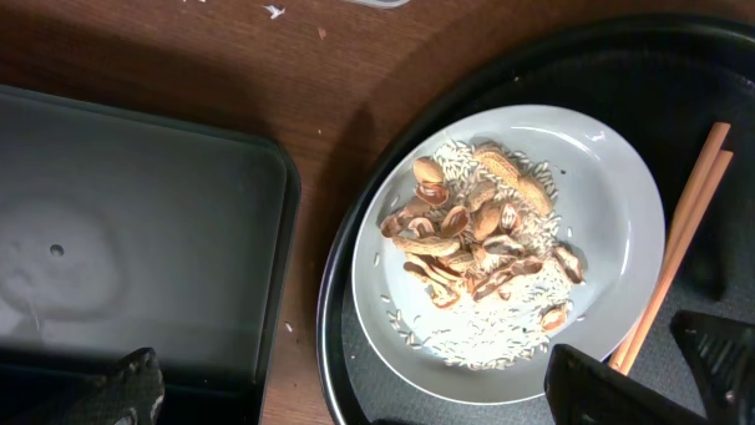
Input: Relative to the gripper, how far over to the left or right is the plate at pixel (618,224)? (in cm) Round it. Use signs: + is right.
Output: 16
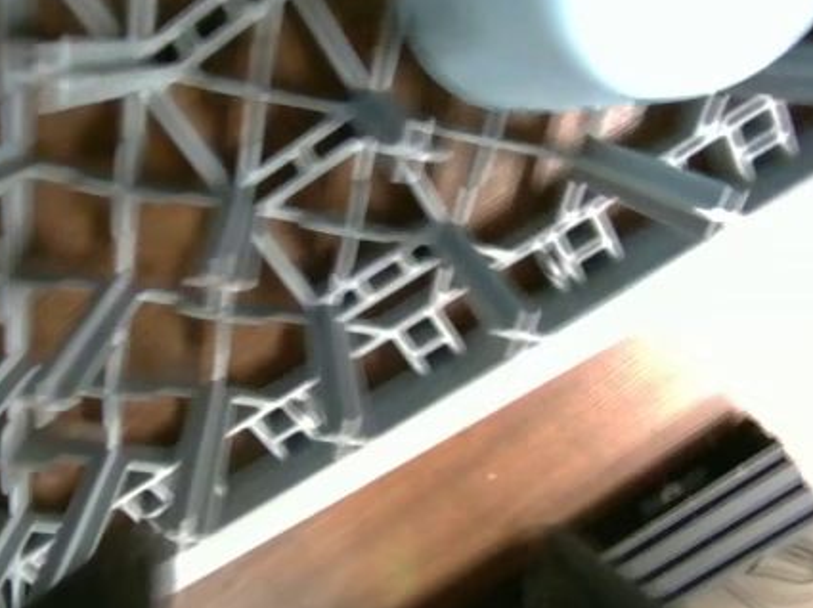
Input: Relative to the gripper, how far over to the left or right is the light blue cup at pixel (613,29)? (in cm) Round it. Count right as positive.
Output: 5
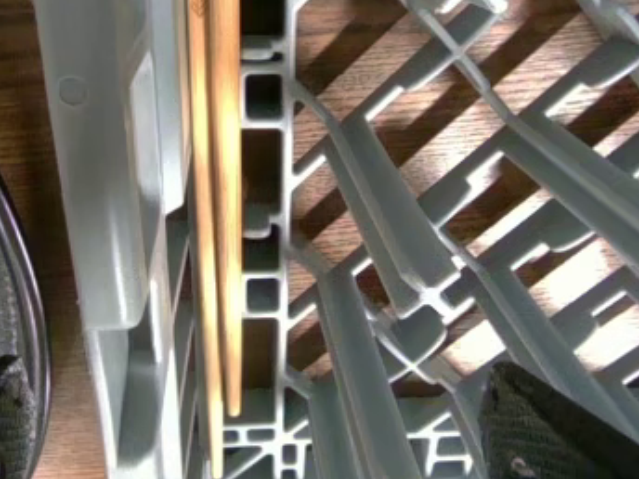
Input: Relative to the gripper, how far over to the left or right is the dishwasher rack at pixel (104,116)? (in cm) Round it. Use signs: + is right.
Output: -2
